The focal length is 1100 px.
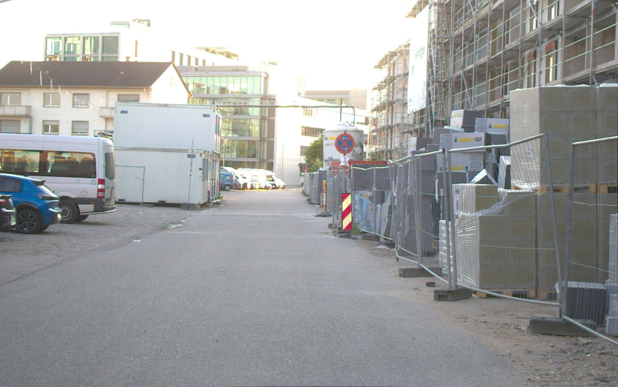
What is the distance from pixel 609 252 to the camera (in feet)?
48.9

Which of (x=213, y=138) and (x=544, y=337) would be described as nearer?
(x=544, y=337)

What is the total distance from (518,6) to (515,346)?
36.2m

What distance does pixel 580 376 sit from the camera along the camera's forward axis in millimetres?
8933

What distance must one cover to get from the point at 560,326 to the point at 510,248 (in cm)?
359

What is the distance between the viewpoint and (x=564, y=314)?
13306 millimetres

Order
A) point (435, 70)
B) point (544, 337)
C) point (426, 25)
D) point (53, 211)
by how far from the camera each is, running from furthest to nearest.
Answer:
point (426, 25), point (435, 70), point (53, 211), point (544, 337)

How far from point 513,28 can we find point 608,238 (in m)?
36.4

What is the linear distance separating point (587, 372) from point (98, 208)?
25.4 metres

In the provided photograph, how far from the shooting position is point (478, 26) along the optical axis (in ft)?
170

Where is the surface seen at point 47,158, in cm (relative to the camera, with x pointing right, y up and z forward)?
(-784, 94, 3327)

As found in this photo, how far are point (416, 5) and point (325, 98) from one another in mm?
9328

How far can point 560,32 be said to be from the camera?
37604 millimetres

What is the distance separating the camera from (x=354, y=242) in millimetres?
27484

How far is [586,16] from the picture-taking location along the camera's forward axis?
1317 inches

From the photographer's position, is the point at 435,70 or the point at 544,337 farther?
the point at 435,70

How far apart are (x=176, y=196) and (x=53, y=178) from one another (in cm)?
2849

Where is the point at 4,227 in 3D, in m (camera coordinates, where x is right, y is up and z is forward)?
(-6.01, -0.76, 21.95)

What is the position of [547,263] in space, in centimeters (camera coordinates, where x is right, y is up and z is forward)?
(326, -99, 1492)

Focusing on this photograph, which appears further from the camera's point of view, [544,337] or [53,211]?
[53,211]

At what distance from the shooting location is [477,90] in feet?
181

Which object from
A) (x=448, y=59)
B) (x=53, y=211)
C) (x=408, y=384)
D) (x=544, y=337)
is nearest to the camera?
(x=408, y=384)

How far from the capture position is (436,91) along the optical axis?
64929mm
